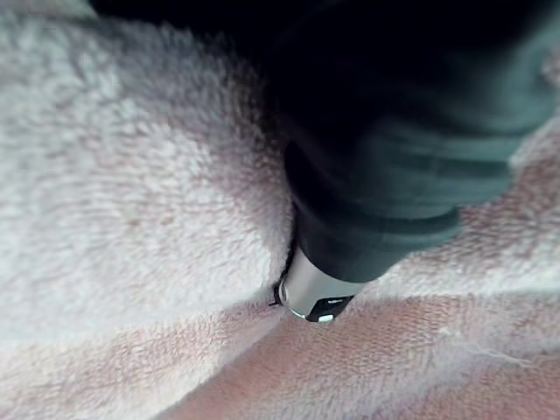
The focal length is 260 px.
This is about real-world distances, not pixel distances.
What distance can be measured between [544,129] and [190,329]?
0.134 metres

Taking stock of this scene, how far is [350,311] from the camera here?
107mm

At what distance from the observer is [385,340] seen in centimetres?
10.1

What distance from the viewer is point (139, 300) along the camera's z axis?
0.262ft

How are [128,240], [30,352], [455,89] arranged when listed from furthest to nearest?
1. [30,352]
2. [128,240]
3. [455,89]

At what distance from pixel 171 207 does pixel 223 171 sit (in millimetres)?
17

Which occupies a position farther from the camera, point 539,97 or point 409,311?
point 409,311

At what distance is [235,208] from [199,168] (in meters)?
0.015

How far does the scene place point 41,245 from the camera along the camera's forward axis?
0.198ft

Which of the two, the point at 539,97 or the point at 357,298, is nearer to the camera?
the point at 539,97

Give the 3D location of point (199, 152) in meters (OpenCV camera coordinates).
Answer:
(-0.023, -0.017, 0.068)

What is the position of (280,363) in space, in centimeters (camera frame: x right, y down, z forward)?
(-0.3, 6.1, 11.2)

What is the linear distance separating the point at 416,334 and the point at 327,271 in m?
0.050

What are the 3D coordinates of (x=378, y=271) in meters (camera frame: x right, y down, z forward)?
(0.027, 0.016, 0.078)

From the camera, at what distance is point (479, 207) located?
3.33 inches

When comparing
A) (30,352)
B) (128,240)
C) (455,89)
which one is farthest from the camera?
(30,352)

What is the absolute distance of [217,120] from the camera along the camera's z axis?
6.8 cm

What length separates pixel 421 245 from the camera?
2.73 inches

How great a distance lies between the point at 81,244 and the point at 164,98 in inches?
1.61

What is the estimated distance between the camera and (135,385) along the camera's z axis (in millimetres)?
101

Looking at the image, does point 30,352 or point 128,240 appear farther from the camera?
point 30,352

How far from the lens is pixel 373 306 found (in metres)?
0.102
